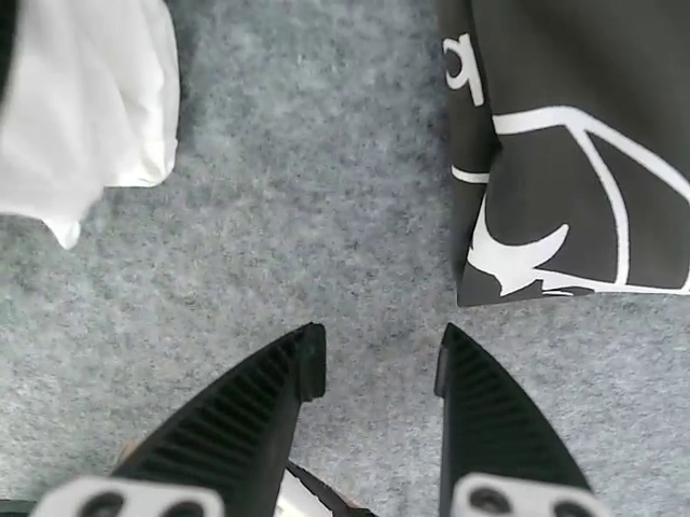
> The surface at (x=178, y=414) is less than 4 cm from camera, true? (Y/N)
N
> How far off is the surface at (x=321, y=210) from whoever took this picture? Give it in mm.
roughly 166 mm
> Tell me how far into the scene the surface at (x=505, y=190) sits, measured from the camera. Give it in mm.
roughly 136 mm
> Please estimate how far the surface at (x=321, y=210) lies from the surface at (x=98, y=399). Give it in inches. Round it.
roughly 6 in
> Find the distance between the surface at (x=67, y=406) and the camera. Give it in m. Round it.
roughly 0.23 m
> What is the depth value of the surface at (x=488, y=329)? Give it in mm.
roughly 185 mm
